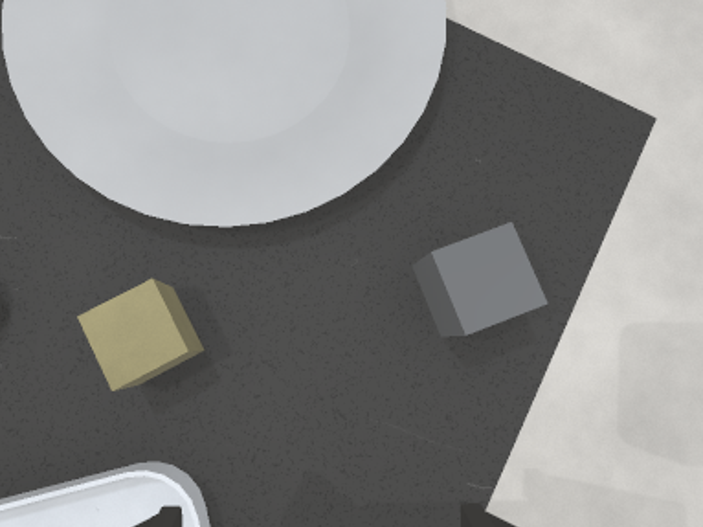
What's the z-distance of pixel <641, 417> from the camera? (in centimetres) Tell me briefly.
About 25.4 centimeters.
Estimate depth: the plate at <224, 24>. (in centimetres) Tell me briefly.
Maybe 26.1 centimeters.
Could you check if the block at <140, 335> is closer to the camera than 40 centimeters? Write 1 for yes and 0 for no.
1
